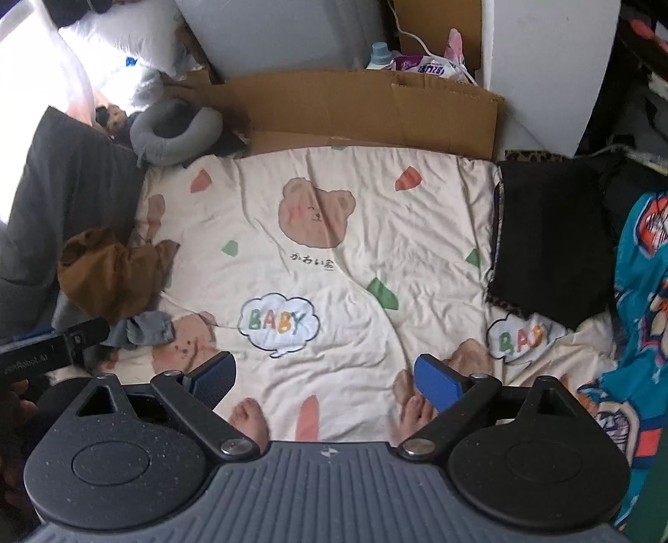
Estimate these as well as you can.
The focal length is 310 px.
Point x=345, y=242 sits 0.66 metres from the camera.
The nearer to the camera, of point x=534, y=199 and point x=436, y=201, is point x=534, y=199.
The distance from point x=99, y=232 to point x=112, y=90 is 0.50 metres.
